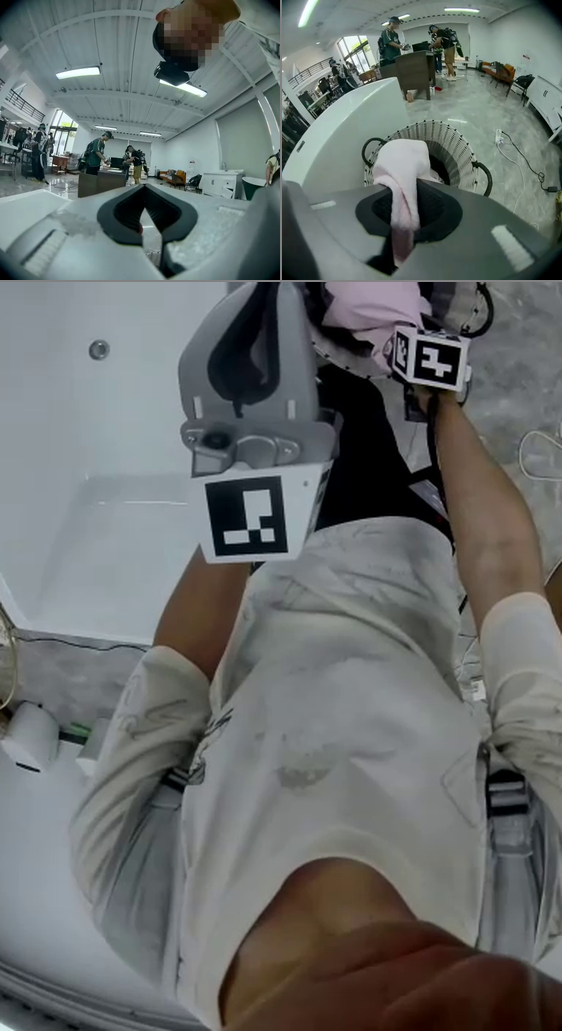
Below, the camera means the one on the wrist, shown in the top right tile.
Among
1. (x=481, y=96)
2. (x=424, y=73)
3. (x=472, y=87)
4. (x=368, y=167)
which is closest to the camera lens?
(x=368, y=167)

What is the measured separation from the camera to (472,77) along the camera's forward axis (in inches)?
93.65

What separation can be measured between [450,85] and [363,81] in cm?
370.3

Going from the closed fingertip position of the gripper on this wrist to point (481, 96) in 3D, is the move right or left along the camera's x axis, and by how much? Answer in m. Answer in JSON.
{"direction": "right", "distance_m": 1.300}

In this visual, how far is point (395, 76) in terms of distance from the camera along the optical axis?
3.806 feet

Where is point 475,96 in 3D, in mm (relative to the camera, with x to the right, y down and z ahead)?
(1139, -906, 1492)

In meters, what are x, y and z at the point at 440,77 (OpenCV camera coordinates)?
(0.703, -2.125, 2.457)

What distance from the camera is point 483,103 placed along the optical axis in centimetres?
130.4

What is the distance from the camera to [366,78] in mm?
2687

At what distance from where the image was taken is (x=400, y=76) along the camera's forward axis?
1161 mm

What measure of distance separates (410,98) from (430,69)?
92.2cm

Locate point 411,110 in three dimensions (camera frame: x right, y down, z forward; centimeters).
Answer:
(-17.2, -50.2, 133.2)

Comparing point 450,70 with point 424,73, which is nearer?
point 424,73

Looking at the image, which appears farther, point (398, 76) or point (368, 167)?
point (398, 76)

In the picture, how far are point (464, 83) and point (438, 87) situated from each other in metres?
1.002

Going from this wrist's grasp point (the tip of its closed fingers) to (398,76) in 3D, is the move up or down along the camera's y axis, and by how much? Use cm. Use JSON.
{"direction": "up", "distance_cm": 113.2}

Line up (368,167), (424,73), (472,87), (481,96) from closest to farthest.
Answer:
1. (368,167)
2. (424,73)
3. (481,96)
4. (472,87)

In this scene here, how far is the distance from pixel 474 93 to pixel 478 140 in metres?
1.357

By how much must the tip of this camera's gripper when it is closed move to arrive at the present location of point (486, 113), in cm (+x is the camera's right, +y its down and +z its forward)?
(104.1, -44.9, 102.0)

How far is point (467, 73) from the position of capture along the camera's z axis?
291.1cm

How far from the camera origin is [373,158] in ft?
0.988

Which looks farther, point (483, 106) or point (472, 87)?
point (472, 87)

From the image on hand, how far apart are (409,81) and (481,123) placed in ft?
4.236

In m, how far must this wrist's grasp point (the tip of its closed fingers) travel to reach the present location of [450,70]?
3.053

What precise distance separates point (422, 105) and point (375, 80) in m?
3.805

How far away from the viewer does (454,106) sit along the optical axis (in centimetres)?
129.1

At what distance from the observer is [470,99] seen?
1.409 m
